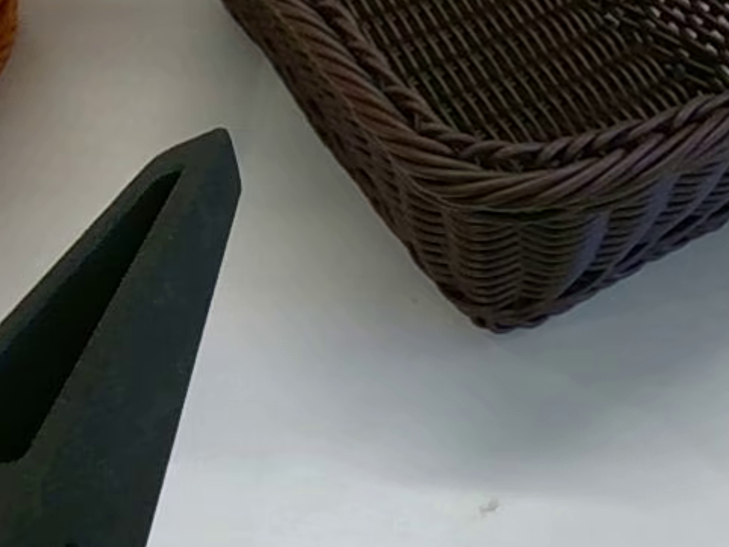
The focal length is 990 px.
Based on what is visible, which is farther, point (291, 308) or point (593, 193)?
point (291, 308)

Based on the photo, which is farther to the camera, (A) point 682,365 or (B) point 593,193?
(A) point 682,365

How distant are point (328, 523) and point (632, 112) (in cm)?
22.8

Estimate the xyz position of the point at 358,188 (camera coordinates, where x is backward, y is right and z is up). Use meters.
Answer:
(-0.405, -0.001, 0.035)

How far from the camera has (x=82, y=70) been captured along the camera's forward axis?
44.9cm

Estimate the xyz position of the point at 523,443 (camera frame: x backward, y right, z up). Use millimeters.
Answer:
(-328, 54, -56)

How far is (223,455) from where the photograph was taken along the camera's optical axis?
0.324 meters

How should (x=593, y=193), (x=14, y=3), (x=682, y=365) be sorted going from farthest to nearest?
(x=14, y=3) > (x=682, y=365) > (x=593, y=193)

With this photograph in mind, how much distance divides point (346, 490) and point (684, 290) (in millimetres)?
154

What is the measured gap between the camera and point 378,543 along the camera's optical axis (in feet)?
1.001

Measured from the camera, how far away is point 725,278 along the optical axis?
37.7 cm

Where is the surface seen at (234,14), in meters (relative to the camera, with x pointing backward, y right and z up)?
(-0.466, -0.061, 0.124)

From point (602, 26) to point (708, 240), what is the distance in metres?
0.132

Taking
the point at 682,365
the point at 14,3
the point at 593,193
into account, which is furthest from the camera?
the point at 14,3

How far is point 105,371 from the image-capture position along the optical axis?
87 millimetres

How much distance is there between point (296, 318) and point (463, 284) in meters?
0.064

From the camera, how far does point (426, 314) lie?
36.2cm

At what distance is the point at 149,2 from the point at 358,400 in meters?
0.252

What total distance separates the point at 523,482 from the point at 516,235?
0.272 ft

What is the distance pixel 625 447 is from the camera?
0.328 meters

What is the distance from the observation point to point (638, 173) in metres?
0.277

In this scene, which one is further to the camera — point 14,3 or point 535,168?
point 14,3

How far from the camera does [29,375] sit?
90mm
